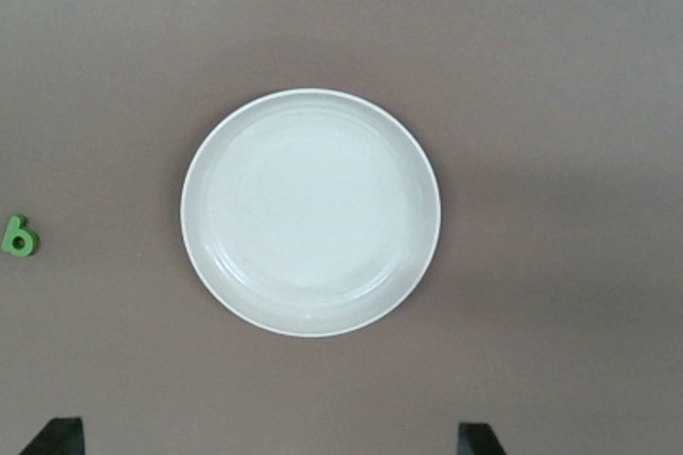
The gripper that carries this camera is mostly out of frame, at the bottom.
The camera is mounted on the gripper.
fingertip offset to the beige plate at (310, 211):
Right by 8 millimetres, up by 15 millimetres, forward by 345 millimetres.
